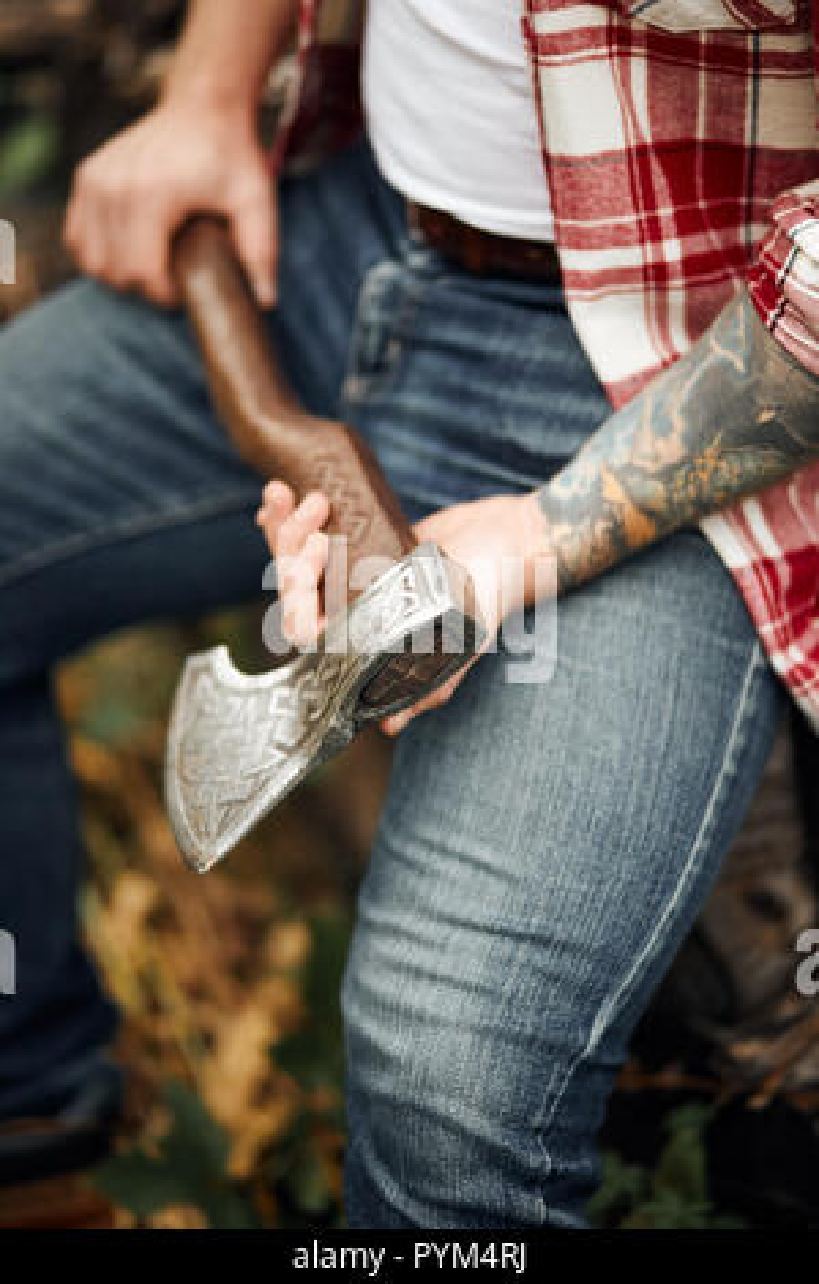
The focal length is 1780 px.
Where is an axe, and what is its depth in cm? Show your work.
Position in the image: (356, 643)
Edges: (219, 222), (279, 801)
Apparent size = √((279 - 219)² + (801 - 222)²) = 582 px
Real size ≈ 29.4 cm
Depth = focal length · real size / apparent size = 1780 · 29.4 / 582 = 89.9 cm
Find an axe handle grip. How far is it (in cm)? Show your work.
Position in the image: (277, 402)
Edges: (176, 241), (394, 558)
Apparent size = √((394 - 176)² + (558 - 241)²) = 385 px
Real size ≈ 21.5 cm
Depth = focal length · real size / apparent size = 1780 · 21.5 / 385 = 99.4 cm
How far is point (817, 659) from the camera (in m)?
0.90
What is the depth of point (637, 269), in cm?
88.7
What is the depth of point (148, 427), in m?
1.09
